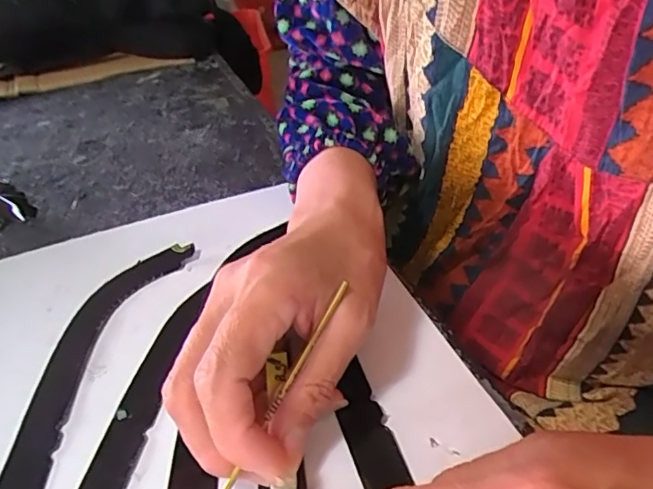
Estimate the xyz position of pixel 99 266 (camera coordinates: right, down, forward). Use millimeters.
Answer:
(-137, 14, 324)

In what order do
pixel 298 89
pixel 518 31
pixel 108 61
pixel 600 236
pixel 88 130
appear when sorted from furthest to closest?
pixel 108 61 > pixel 88 130 > pixel 298 89 > pixel 600 236 > pixel 518 31

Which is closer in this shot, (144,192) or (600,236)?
(600,236)

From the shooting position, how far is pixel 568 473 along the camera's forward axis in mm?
147

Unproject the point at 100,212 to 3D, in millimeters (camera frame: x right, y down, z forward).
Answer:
(-158, -22, 379)

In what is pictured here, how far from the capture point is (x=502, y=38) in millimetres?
241

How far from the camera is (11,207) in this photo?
38.0cm

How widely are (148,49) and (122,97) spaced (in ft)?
0.416

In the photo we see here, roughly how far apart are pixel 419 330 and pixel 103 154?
32.1 centimetres

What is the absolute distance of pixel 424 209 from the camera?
359 mm

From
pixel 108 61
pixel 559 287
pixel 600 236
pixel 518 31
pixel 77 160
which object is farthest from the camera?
pixel 108 61

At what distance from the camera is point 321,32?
357 millimetres

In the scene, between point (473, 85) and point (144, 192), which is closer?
point (473, 85)

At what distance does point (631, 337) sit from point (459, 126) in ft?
0.503

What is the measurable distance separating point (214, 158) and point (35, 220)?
135mm

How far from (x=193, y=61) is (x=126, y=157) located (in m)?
0.223

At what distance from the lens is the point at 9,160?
1.474ft

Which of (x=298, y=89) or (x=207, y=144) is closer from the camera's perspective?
(x=298, y=89)

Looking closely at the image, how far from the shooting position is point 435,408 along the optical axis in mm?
219

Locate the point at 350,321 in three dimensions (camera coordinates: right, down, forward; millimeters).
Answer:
(10, 31, 207)

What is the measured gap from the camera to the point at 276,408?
0.194m

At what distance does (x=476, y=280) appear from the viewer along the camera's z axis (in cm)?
36.5

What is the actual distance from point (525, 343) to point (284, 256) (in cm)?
22.5
